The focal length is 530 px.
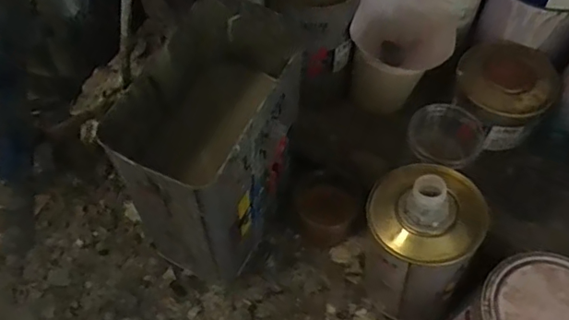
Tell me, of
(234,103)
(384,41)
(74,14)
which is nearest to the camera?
(74,14)

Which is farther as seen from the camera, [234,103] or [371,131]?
[371,131]

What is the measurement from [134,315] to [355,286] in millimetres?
248

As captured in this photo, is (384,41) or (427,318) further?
(384,41)

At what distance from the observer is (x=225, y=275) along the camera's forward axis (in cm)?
56.3

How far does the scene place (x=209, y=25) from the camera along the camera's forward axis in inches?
19.15

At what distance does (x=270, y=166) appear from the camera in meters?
0.514

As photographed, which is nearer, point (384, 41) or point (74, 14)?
point (74, 14)

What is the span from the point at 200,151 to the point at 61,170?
0.843ft

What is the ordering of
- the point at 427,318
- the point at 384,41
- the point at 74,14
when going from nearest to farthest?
the point at 74,14, the point at 427,318, the point at 384,41

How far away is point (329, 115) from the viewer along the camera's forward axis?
2.157 ft

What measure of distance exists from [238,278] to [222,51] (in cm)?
25.6

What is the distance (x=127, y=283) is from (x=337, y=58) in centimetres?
34.9

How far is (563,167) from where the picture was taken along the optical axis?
52.9 centimetres

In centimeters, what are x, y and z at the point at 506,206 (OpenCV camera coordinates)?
(23.4, 5.0, 58.0)

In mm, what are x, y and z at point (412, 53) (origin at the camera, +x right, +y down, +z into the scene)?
(146, -122, 633)

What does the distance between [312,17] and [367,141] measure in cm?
17.1

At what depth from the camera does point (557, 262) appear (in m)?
0.469

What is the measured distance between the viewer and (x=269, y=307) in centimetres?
58.4

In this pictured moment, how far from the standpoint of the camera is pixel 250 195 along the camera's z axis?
0.492 m

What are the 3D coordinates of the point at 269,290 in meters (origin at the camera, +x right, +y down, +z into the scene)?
(-0.017, 0.148, 0.594)

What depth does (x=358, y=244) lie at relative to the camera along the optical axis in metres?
0.605
